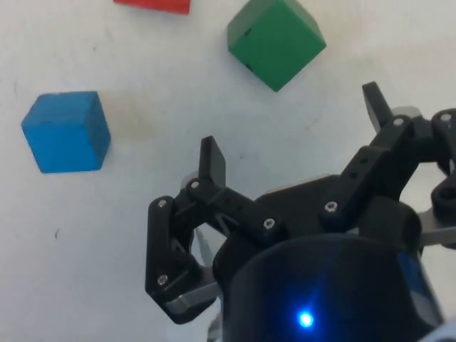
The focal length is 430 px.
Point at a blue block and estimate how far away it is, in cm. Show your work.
Location: (66, 131)
Opposite edges: (24, 135), (108, 129)
Size in pixels = √((108 − 24)² + (135 − 129)²) = 84 px
True size ≈ 7.1 cm
Depth = focal length × true size / size in pixels = 430 × 7.1 / 84 = 36.3 cm
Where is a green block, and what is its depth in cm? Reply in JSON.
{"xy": [277, 42], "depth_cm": 30.1}
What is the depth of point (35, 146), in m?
0.350
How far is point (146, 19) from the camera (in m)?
0.339
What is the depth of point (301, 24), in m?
0.294
